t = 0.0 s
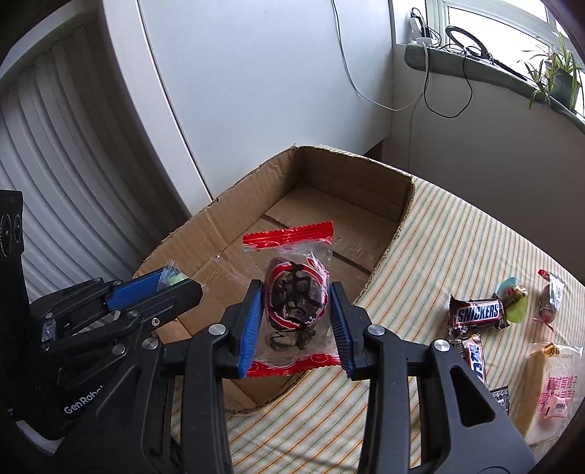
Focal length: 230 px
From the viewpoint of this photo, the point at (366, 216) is 10.2 in away.
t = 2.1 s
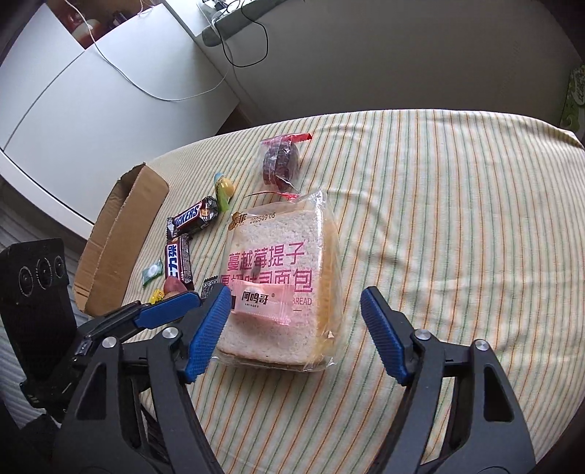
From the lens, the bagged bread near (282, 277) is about 4.9 in away.
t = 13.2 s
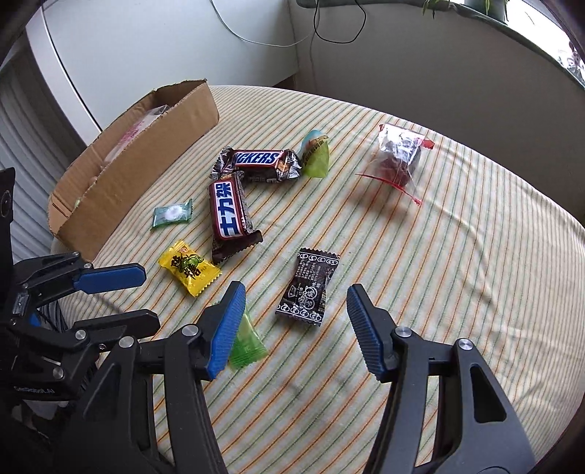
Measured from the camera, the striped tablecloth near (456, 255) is 5.3 in away.
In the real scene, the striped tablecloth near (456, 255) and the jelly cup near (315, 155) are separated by 5.5 in, point to point.
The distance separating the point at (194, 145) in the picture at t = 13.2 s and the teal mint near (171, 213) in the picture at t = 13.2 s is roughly 4.4 in.
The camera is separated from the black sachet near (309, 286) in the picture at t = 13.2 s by 5.3 in.
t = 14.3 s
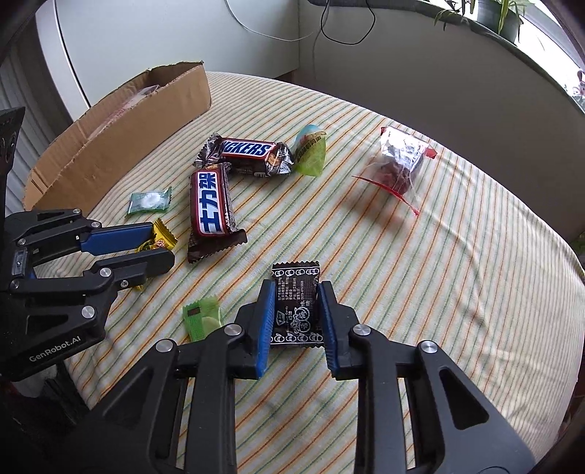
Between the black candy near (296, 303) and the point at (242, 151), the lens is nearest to the black candy near (296, 303).
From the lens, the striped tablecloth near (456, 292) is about 4.8 in away.
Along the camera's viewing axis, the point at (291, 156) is 7.1 in out.
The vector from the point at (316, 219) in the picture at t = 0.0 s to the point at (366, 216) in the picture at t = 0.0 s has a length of 2.4 in.
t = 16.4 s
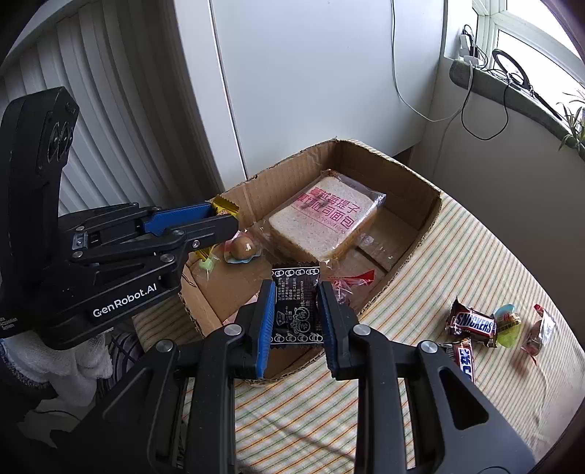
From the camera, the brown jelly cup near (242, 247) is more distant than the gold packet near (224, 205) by 2.5 in.
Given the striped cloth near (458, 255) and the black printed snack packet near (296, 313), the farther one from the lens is the striped cloth.
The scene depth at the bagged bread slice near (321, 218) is 9.0 in.
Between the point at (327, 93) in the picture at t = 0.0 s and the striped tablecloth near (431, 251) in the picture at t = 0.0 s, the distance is 13.6 in.
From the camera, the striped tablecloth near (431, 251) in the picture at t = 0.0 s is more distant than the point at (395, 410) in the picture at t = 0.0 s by 6.9 in.
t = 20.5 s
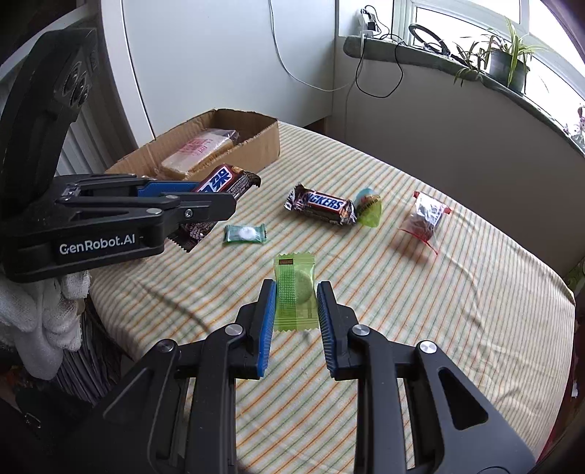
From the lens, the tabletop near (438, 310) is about 7.1 in away.
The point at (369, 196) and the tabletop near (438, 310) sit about 5.9 in from each other.
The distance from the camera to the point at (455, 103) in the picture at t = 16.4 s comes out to 17.5 in.
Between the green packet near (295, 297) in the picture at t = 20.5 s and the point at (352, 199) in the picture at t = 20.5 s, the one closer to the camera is the green packet near (295, 297) in the picture at t = 20.5 s.
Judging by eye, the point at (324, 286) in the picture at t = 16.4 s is 4.4 in from the camera.
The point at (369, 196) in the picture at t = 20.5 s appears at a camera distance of 9.8 in.
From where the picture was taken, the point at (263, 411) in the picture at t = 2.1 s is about 4.9 in away.
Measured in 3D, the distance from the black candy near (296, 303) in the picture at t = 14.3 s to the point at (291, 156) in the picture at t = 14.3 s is 4.6 in.
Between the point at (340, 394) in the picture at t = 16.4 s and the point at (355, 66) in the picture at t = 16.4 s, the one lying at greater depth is the point at (355, 66) in the picture at t = 16.4 s.
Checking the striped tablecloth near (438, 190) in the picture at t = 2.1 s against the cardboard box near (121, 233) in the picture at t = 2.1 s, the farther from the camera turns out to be the cardboard box.
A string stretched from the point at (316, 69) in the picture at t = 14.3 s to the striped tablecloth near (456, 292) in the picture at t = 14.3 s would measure 28.1 in.
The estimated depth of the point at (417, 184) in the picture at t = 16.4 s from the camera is 9.0 in.
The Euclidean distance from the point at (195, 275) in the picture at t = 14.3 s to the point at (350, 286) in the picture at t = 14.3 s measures 3.8 in.
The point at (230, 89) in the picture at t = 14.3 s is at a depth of 10.8 in.
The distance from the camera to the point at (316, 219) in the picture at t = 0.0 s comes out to 10.5 in.
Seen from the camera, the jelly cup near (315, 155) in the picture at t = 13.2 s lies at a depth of 7.1 in.
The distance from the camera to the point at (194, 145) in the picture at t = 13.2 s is 9.9 in.
